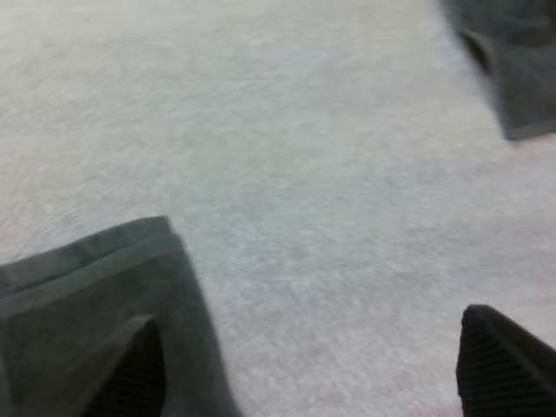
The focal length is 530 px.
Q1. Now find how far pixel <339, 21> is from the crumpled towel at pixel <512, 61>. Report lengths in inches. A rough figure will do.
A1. Approx. 6 in.

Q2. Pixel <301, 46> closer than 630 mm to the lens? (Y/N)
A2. Y.

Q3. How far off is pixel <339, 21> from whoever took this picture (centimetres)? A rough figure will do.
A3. Approx. 49 cm.

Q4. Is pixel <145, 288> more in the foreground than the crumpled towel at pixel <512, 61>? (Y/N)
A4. Y.

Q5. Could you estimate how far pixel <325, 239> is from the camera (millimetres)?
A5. Approx. 411 mm.

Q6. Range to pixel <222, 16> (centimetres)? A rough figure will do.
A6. Approx. 47 cm.

